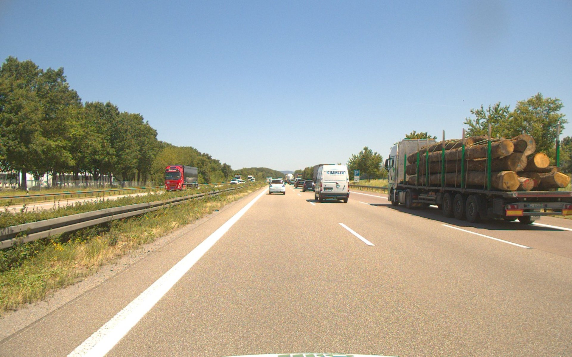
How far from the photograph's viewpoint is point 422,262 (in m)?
9.20

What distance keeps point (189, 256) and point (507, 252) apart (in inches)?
272

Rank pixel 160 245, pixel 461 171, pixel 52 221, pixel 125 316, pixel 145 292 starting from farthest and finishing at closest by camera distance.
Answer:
1. pixel 461 171
2. pixel 160 245
3. pixel 52 221
4. pixel 145 292
5. pixel 125 316

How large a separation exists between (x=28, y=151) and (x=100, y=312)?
67990 millimetres

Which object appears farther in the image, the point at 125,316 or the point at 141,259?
the point at 141,259

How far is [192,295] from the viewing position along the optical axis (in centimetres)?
636

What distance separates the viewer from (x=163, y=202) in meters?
17.1

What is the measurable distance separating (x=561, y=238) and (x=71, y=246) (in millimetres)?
12503

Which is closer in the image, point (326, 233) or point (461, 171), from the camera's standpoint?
point (326, 233)

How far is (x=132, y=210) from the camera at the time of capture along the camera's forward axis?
541 inches

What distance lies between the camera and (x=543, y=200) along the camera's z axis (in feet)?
48.6

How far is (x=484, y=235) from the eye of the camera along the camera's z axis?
13978mm

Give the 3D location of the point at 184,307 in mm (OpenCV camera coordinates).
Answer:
(-1274, 1509, 5784)

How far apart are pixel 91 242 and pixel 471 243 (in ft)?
30.0

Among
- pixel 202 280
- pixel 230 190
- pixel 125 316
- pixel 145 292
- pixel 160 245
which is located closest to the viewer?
pixel 125 316

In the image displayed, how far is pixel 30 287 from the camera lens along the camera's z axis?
6585 mm

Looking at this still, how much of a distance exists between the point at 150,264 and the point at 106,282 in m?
1.39

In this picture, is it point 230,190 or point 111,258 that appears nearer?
point 111,258

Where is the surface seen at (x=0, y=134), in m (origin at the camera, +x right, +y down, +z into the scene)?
(-38.15, -5.23, 63.16)

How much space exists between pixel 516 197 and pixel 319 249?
8.67 meters

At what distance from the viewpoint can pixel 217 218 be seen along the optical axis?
18.6 metres

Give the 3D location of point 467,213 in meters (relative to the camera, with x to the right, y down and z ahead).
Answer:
(7.05, 1.42, 19.16)

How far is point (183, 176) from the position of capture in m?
77.1
